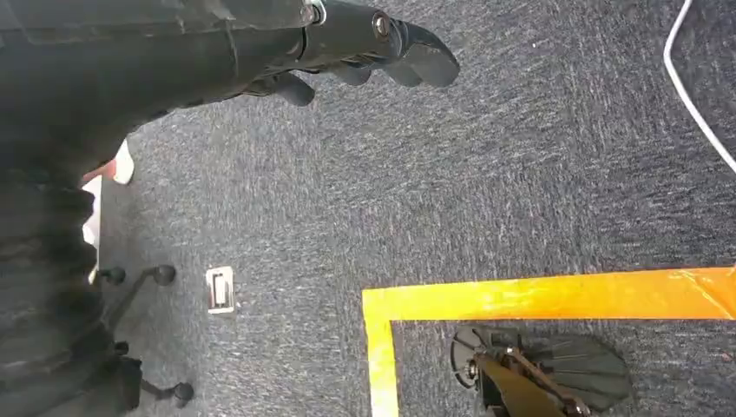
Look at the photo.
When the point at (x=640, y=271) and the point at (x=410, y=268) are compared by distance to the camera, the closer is the point at (x=640, y=271).
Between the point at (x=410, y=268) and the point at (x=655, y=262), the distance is 0.366 meters.
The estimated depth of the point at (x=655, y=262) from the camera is 0.471 meters.
